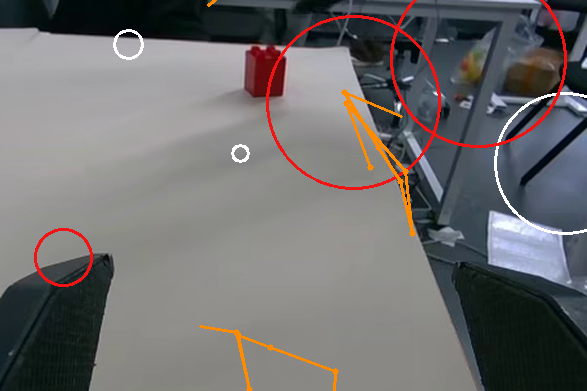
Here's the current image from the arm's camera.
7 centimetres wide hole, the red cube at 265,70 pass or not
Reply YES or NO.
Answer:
YES
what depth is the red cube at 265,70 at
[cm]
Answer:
50.4 centimetres
